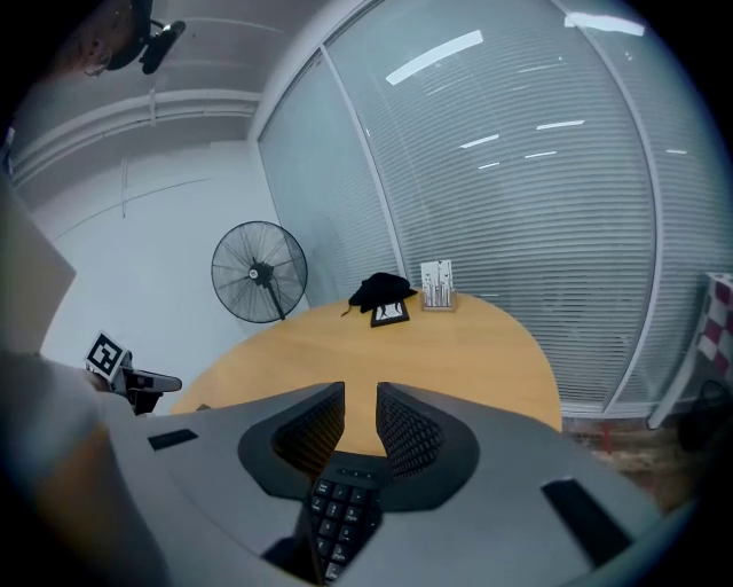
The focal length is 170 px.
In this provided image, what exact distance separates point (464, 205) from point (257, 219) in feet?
5.351

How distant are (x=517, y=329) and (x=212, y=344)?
186.8cm

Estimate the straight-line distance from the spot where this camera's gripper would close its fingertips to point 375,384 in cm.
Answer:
19.7

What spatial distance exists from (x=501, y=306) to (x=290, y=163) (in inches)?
61.46

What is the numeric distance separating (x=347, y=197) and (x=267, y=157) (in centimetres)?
108.6

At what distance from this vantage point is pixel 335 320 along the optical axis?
0.633 meters

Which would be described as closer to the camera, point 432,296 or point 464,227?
point 432,296

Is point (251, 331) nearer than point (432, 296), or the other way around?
point (432, 296)

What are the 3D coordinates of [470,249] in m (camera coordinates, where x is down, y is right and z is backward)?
(-0.175, 0.400, -0.601)

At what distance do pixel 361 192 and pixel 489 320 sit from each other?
800 millimetres

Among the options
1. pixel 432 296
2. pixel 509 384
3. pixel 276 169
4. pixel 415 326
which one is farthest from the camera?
pixel 276 169

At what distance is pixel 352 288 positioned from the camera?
3.694 feet

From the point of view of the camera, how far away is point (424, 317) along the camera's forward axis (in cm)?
45.8

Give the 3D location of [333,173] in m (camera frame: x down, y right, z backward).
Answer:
(-0.683, -0.187, -0.852)

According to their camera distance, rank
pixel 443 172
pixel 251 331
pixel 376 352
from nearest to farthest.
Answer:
1. pixel 376 352
2. pixel 443 172
3. pixel 251 331

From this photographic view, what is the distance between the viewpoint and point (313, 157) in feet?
2.914

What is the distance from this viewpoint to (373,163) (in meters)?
0.689

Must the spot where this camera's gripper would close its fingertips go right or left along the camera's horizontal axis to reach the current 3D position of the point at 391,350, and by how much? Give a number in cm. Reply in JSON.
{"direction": "right", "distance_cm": 5.9}

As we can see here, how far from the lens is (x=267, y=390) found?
1.046ft

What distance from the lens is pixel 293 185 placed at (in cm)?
109.4

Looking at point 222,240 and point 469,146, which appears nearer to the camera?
point 469,146

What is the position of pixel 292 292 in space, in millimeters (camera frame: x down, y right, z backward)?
(-12, -565, -1253)

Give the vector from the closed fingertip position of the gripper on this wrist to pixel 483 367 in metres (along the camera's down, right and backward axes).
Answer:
(0.062, 0.192, -0.124)

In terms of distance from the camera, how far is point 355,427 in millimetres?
203

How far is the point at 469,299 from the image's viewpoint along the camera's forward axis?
1.550 ft

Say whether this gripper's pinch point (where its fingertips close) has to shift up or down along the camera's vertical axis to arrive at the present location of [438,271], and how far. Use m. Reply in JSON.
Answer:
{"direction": "up", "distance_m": 0.118}

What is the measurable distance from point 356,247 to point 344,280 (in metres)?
0.270
